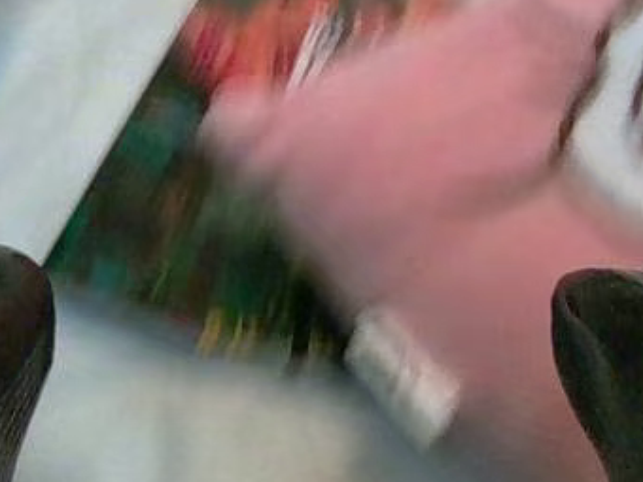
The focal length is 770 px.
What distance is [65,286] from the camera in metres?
0.258

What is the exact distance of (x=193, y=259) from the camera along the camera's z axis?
266 millimetres

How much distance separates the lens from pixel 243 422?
10.03 inches

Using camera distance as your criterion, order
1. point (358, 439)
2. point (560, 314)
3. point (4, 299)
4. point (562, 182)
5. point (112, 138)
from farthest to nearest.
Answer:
point (112, 138), point (358, 439), point (562, 182), point (560, 314), point (4, 299)

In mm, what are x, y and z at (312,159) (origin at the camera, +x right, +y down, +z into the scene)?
(-3, -21, 198)

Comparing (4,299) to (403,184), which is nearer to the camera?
(4,299)

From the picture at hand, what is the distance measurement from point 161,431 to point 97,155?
11.1 cm

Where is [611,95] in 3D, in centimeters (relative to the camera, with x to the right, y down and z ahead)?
(6.5, -3.3, 17.8)

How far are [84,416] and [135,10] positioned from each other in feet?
0.622

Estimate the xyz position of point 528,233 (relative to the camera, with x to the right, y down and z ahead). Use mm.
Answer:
(45, -2, 173)

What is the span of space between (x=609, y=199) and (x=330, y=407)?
0.120 m

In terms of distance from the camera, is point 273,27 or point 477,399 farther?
point 273,27

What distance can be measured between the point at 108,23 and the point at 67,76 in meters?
0.037

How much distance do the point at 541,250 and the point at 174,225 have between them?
143 millimetres

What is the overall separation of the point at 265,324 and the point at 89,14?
7.21 inches

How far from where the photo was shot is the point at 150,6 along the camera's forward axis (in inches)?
13.75

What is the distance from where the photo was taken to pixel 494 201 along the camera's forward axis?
0.177 m

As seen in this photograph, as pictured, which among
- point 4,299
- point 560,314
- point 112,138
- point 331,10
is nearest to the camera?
point 4,299

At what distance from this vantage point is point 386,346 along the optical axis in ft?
0.633

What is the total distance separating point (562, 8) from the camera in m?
0.189

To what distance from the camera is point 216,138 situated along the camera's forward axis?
0.694 feet

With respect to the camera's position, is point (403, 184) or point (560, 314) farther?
point (403, 184)

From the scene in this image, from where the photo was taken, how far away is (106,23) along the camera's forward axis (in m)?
0.341
